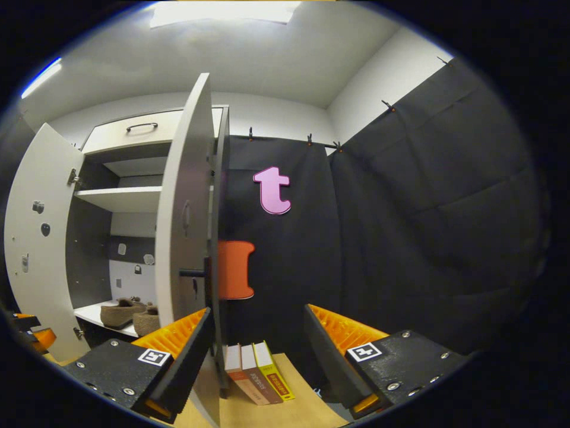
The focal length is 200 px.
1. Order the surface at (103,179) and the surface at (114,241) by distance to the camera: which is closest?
surface at (103,179)
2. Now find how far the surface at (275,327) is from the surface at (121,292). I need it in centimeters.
70.5
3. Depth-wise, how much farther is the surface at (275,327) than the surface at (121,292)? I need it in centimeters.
25.2
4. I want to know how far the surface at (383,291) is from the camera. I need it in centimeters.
62.2
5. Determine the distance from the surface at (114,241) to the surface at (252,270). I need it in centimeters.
61.9
